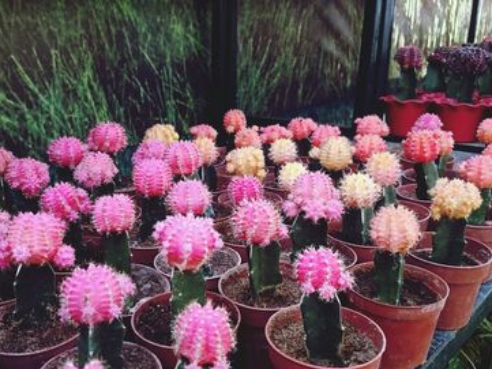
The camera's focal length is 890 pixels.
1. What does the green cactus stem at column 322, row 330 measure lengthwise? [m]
0.048 m
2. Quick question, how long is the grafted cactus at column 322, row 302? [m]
0.076 m
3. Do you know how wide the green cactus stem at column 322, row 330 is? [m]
0.024 m
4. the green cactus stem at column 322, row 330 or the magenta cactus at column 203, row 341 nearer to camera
the magenta cactus
